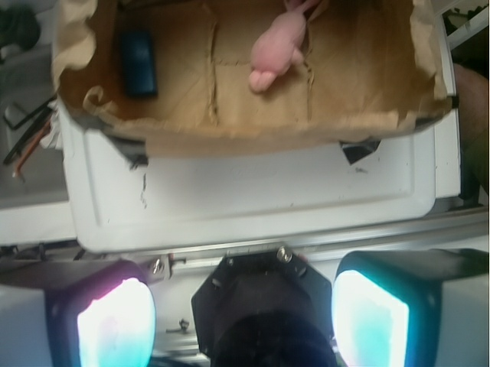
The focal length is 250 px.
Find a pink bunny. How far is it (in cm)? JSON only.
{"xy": [276, 49], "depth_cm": 23.3}
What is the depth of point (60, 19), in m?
0.15
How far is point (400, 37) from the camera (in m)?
0.21
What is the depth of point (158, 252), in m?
0.28
